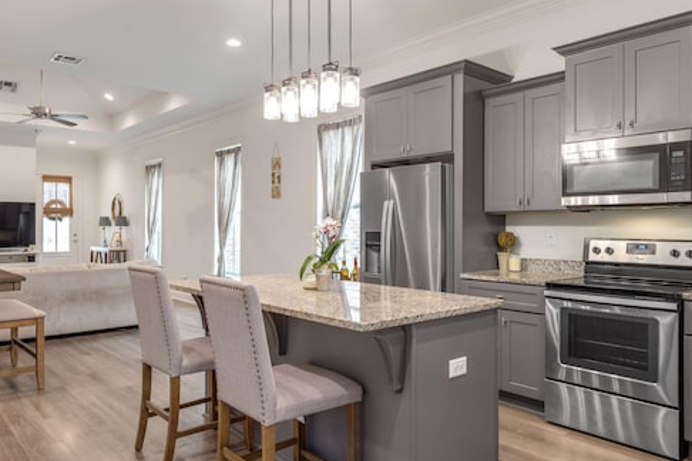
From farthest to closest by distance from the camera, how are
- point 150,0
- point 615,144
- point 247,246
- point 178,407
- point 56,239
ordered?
point 56,239, point 247,246, point 150,0, point 615,144, point 178,407

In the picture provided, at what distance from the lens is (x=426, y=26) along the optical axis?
457 cm

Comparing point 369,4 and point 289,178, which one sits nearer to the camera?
point 369,4

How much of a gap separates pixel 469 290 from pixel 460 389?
161cm

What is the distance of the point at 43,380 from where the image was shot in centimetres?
417

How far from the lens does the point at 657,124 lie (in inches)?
125

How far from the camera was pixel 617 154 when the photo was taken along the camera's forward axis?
3347 millimetres

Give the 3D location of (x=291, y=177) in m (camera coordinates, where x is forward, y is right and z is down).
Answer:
(6.39, -0.66, -0.64)

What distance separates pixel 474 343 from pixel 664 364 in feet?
4.15

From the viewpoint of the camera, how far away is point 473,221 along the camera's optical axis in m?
4.10

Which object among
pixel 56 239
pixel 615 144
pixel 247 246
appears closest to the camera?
pixel 615 144

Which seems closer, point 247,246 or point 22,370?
point 22,370

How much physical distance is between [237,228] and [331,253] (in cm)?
490

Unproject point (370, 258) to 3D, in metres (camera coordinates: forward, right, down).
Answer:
(4.59, 0.21, 0.24)

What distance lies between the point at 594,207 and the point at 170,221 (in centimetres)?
709

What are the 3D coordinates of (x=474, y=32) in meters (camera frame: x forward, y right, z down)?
(4.46, 1.08, -1.66)

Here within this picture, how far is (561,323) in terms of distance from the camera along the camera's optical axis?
3.37 metres

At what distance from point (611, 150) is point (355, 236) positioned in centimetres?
279

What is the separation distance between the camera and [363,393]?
241 cm

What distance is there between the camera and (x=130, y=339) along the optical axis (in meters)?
5.89

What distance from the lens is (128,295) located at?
20.6ft

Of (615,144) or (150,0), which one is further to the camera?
(150,0)

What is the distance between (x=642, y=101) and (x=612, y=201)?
0.62m
